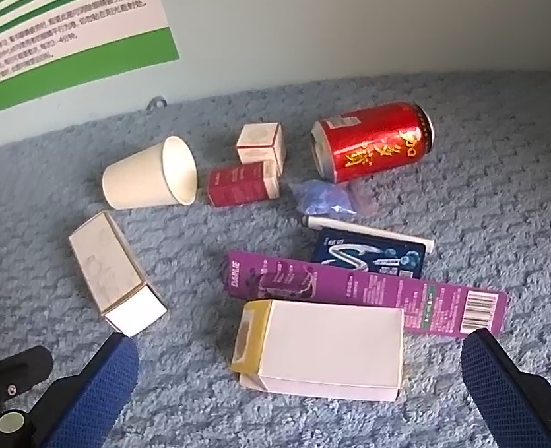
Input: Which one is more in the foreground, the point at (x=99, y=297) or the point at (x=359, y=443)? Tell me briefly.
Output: Looks like the point at (x=359, y=443).
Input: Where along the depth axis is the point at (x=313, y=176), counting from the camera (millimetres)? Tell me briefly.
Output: Roughly 417 mm from the viewpoint.
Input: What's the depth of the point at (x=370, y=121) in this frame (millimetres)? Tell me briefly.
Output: 364 mm.
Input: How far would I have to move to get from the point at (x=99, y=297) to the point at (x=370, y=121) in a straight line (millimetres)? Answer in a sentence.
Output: That's roughly 288 mm.
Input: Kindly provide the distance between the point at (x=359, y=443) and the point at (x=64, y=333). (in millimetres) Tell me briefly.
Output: Estimated: 289 mm.
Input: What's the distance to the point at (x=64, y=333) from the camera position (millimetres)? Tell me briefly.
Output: 351 mm.
